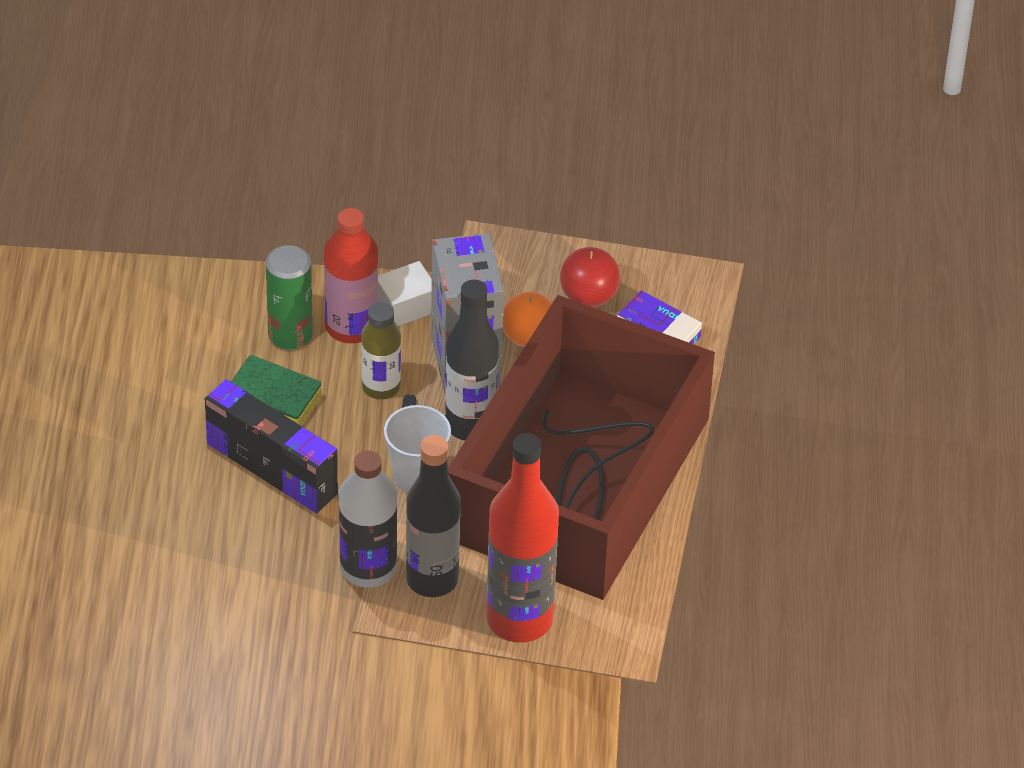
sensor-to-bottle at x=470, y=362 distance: 4.6 metres
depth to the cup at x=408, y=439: 4.6 metres
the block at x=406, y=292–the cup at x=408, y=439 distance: 0.2 metres
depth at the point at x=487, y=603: 4.5 metres
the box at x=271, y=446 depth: 4.6 metres
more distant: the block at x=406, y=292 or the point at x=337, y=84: the point at x=337, y=84
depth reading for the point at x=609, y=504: 4.6 metres
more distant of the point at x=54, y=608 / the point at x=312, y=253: the point at x=312, y=253
